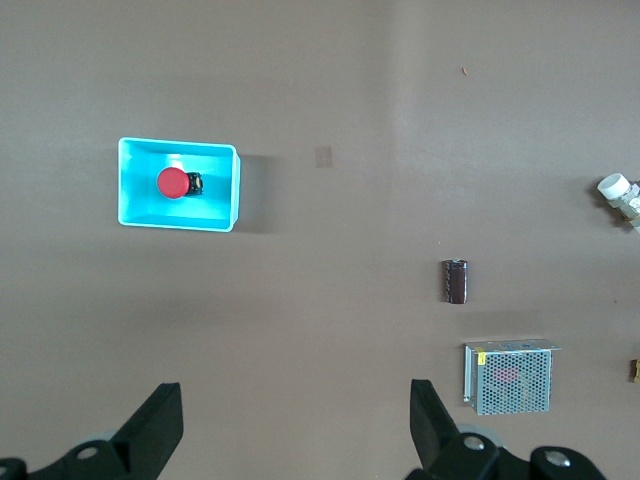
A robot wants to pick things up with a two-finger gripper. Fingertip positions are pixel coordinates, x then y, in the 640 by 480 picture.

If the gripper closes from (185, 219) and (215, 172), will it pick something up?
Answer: No

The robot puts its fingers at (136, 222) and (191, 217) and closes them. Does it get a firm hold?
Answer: No

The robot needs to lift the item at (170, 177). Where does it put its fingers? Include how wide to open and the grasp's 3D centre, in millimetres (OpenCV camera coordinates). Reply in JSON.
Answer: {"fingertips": [[179, 206], [181, 160]], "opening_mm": 59, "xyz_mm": [-185, -79, 500]}

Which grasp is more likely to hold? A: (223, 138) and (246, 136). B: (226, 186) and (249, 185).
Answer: B

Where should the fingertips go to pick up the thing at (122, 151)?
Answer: [[185, 157], [186, 136]]

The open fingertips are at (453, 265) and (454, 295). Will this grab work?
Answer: No

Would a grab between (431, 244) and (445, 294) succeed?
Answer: No

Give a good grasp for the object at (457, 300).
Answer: [[439, 280], [469, 280]]

